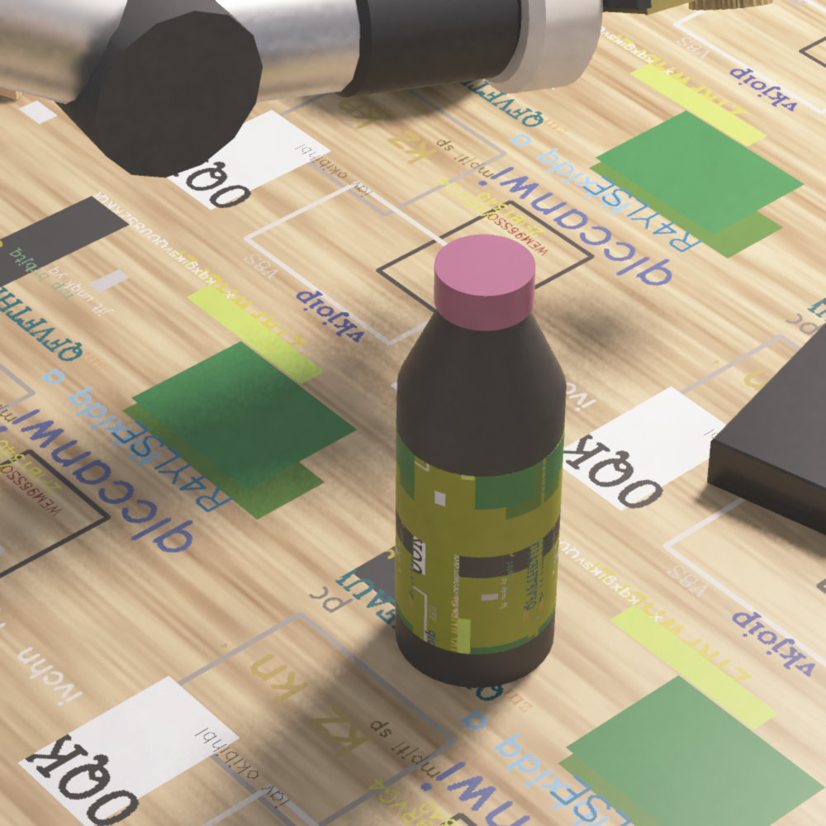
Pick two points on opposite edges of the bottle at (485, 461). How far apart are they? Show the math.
Actual size ≈ 5.1 cm
Edges: (395, 460), (562, 462)
Size in pixels = √((562 - 395)² + (462 - 460)²) = 167 px
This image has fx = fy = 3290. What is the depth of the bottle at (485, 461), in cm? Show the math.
Distance from the camera = focal length · actual size / size in pixels = 3290 · 5.1 / 167 = 100.5 cm
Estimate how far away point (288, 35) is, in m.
1.045
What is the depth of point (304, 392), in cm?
116.0
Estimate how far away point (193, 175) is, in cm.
125.9
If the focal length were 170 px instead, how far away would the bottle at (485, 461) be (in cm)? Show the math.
Distance from the camera = focal length · actual size / size in pixels = 170 · 5.1 / 167 = 5.2 cm
